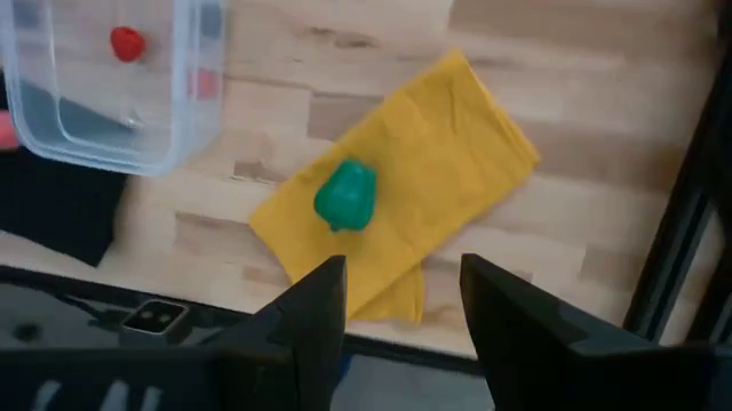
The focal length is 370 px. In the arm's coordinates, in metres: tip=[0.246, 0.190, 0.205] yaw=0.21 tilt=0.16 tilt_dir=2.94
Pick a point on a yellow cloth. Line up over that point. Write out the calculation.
Yellow cloth: pixel (459, 160)
Spot straight below the gripper: (423, 159)
Offset right in the picture ≈ 0.028 m
Offset up in the picture ≈ -0.001 m
Picture right, in the arm's axes = (cos(yaw), sin(yaw)) = (cos(0.21), sin(0.21)) = (0.978, 0.208)
Picture up, in the arm's axes = (-sin(yaw), cos(yaw)) = (-0.208, 0.978)
Move = offset right · picture right + offset up · picture up = 0.028 · (0.978, 0.208) + (-0.001) · (-0.208, 0.978) = (0.028, 0.005) m
New position = tip + move = (0.246, 0.190) + (0.028, 0.005) = (0.274, 0.195) m
Distance to move = √(0.028² + 0.005²) = 0.028 m
Lined up before the move (within 0.02 m)? 0.028 ≥ 0.02, so no
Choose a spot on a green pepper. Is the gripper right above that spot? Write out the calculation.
Green pepper: pixel (344, 195)
Spot straight below the gripper: (423, 159)
Offset right in the picture ≈ -0.057 m
Offset up in the picture ≈ -0.024 m
Picture right, in the arm's axes = (cos(yaw), sin(yaw)) = (cos(0.21), sin(0.21)) = (0.978, 0.208)
Picture up, in the arm's axes = (-sin(yaw), cos(yaw)) = (-0.208, 0.978)
Move = offset right · picture right + offset up · picture up = -0.057 · (0.978, 0.208) + (-0.024) · (-0.208, 0.978) = (-0.051, -0.035) m
New position = tip + move = (0.246, 0.190) + (-0.051, -0.035) = (0.195, 0.155) m
Distance to move = √((-0.051)² + (-0.035)²) = 0.062 m
Lined up (within 0.02 m)? 0.062 ≥ 0.02, so no
